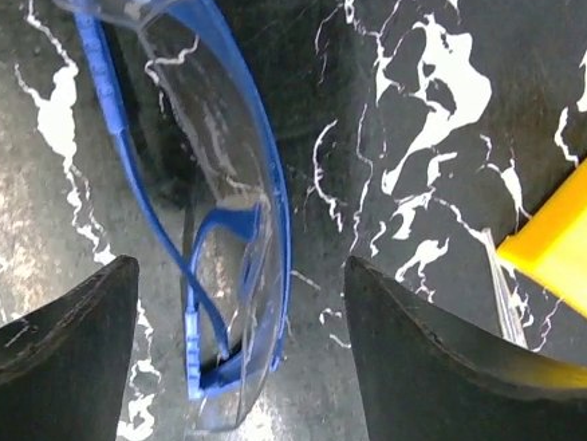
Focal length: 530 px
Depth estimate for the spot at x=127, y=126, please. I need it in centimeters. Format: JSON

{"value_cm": 15.8}

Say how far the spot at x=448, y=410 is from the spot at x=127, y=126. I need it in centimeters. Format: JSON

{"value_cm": 12.2}

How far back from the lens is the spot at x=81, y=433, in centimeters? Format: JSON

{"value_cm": 9.5}

